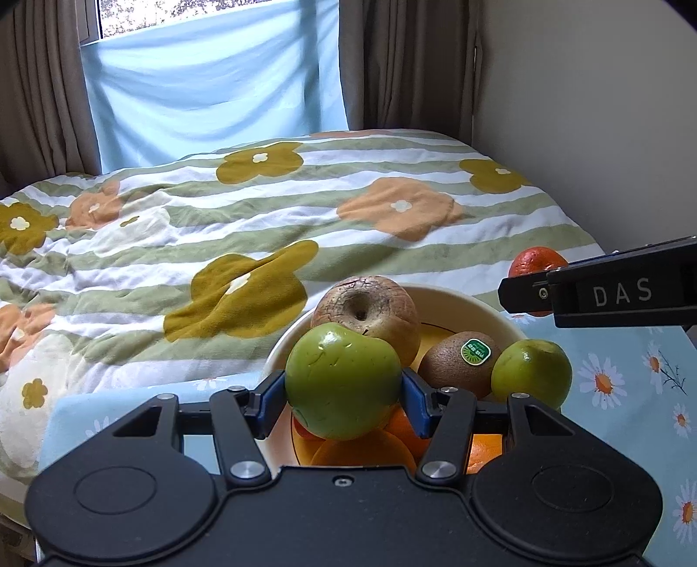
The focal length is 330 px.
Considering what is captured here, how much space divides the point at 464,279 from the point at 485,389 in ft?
1.32

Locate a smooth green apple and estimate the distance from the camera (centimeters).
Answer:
[342,379], 12.2 centimeters

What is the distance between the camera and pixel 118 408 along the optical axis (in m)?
0.21

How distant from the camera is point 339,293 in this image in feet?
0.67

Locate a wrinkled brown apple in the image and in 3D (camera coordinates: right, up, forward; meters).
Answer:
(368, 312), at (0.015, -0.006, 0.195)

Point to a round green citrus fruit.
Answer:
(532,370)

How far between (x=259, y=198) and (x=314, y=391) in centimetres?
72.5

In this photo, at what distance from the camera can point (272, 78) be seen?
1.09 meters

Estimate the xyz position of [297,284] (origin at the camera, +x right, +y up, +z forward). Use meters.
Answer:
(-0.075, 0.030, 0.536)

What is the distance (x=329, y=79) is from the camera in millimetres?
1148

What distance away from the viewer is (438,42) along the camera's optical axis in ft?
3.13

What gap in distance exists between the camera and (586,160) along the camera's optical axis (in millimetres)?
694

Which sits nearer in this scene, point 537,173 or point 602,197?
point 602,197

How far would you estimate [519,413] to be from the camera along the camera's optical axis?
82mm

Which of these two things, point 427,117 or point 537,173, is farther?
point 427,117

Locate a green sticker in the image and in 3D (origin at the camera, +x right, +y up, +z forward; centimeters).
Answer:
[476,352], at (8.7, -3.2, 19.7)

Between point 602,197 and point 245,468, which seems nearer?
point 245,468

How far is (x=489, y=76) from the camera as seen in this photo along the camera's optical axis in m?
0.95

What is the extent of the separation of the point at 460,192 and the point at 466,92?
0.69m

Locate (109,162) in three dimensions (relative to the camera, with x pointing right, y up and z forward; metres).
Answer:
(-1.063, 0.638, 1.096)

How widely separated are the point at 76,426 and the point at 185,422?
0.22 meters
